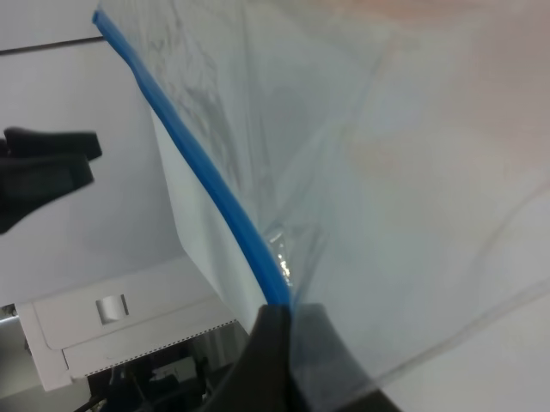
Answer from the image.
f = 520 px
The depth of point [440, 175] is 0.204 m.
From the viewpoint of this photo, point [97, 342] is 1.289 m away.
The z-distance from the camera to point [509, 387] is 0.187 m.
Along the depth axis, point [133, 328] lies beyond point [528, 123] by 1.145 m.
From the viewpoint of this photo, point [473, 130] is 0.184 m away.
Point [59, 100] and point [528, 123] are 0.624 m apart.
